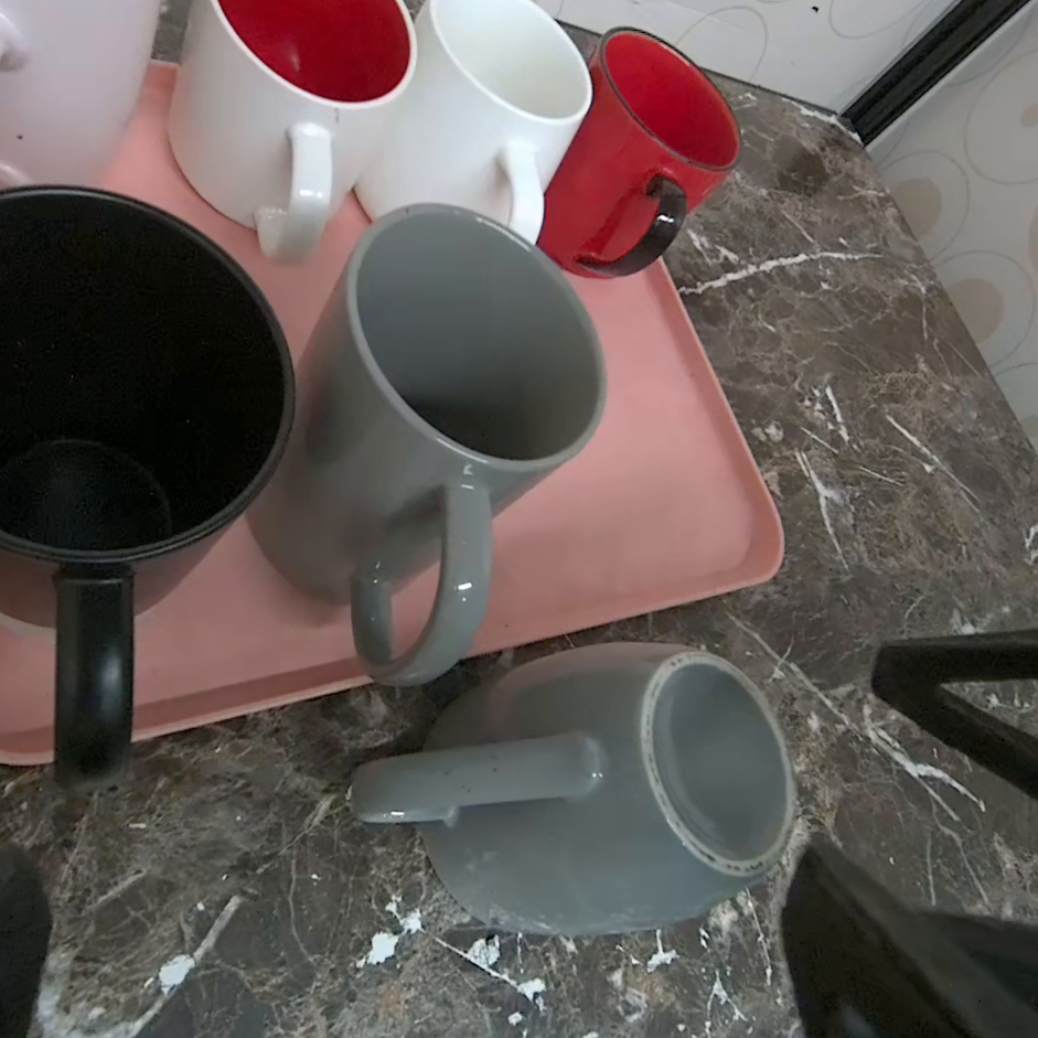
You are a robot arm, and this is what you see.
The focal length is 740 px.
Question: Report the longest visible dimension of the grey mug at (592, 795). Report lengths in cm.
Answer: 11.5 cm

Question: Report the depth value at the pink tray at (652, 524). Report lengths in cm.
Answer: 35.9 cm

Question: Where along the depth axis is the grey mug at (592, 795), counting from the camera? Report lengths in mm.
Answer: 191 mm

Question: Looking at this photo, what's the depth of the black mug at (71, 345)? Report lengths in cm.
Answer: 21.1 cm

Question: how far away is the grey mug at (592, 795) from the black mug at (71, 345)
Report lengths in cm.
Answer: 18.3 cm

